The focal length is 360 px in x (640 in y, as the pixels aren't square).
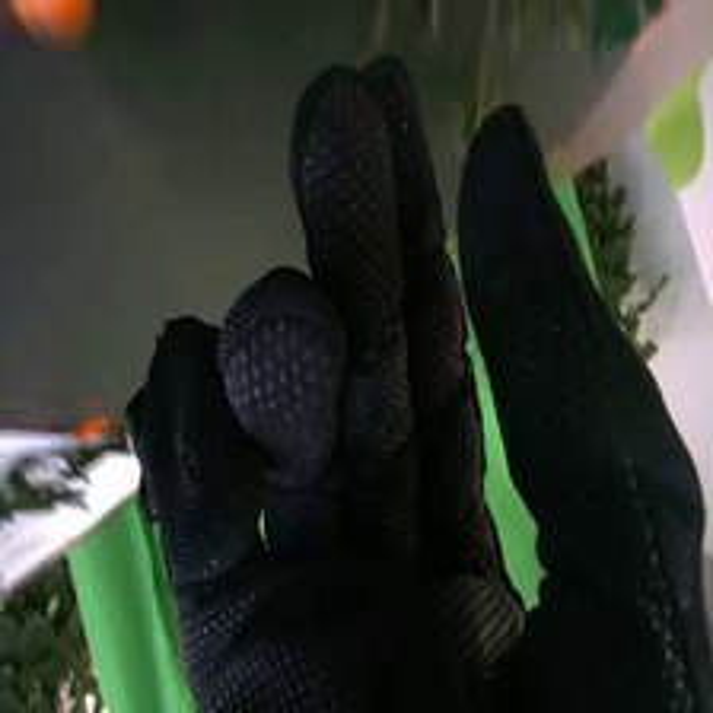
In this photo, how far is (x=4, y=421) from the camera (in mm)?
186

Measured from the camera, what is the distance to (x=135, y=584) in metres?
1.27

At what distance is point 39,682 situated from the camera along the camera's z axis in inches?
90.83

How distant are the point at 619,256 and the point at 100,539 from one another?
316.4 cm

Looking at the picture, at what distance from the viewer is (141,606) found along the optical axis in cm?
126.7

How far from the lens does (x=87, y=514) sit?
37.4cm

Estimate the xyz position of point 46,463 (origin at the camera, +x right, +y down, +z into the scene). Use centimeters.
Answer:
(-21.1, 4.1, 24.0)

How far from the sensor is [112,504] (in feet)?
1.34

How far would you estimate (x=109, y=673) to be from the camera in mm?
1239

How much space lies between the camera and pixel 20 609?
2.33 m

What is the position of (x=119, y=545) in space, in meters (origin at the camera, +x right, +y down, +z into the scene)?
(-0.862, 0.387, 1.277)

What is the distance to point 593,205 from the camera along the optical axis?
8.470 ft

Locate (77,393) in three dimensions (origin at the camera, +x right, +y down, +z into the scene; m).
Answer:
(-0.164, 0.013, 0.207)

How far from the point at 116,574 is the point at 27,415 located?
4.403 ft
